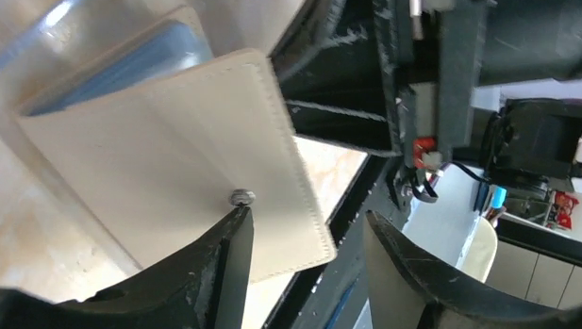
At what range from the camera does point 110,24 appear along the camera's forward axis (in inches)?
5.72

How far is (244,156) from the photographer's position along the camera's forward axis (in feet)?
0.467

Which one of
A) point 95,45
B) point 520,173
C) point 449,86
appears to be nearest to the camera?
point 449,86

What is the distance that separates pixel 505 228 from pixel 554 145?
14.803 ft

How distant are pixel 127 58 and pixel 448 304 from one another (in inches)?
5.34

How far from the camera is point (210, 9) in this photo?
0.178m

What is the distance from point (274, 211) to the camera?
15.8cm

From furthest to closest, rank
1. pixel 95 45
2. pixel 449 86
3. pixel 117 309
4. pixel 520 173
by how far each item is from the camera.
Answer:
pixel 520 173 → pixel 95 45 → pixel 449 86 → pixel 117 309

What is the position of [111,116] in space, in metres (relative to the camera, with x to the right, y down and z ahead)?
(-0.056, -0.015, 0.129)

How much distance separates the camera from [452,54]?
11.1 centimetres

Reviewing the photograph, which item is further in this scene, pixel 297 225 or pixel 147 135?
pixel 297 225

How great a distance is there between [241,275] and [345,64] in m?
0.085

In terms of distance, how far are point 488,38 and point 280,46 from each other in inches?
3.15

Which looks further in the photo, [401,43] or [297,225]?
[297,225]

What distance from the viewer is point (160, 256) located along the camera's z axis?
170mm

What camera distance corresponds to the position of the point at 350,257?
36.9 centimetres

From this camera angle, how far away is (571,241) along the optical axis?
3.919m

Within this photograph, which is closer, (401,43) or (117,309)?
(117,309)

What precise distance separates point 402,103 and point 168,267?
8.9cm

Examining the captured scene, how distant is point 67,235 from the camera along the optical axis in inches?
5.98

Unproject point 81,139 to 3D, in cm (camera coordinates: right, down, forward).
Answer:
(-6.7, -0.8, 13.3)

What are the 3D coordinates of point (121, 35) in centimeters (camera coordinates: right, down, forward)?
(-6.1, -4.7, 15.0)

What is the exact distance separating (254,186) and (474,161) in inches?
12.63
